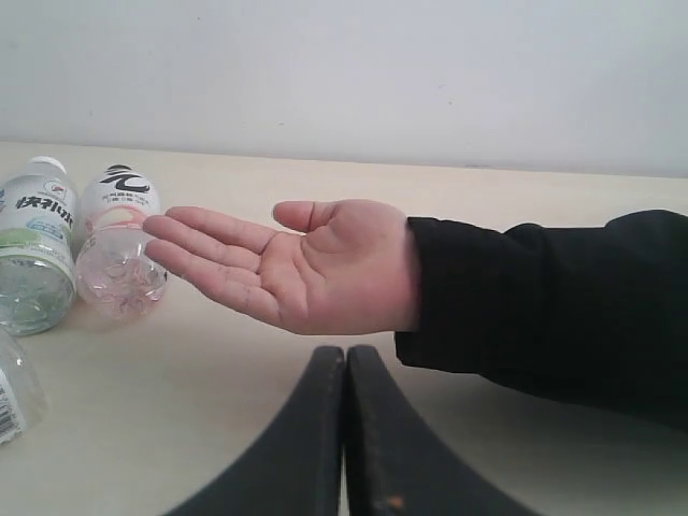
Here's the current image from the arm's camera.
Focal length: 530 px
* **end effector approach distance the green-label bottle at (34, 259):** 0.244m
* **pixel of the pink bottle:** (122, 259)
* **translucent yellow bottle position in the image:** No translucent yellow bottle in view
